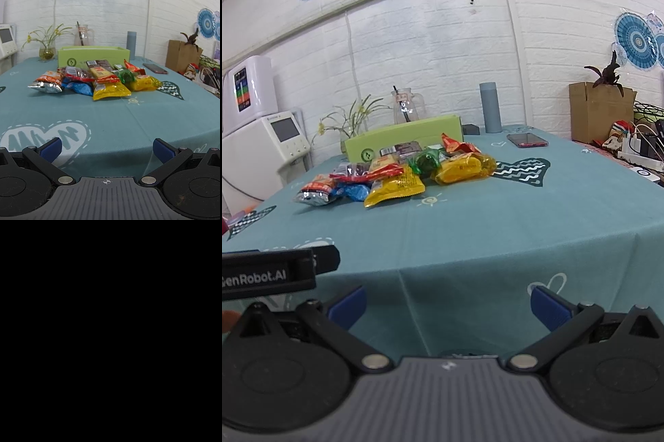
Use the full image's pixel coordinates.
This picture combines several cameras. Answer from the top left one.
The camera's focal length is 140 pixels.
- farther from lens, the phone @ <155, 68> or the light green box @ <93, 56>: The phone
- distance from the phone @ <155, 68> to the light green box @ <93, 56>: 316 millimetres
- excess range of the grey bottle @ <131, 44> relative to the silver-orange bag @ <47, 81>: 488 millimetres
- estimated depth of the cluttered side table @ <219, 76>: 783 millimetres
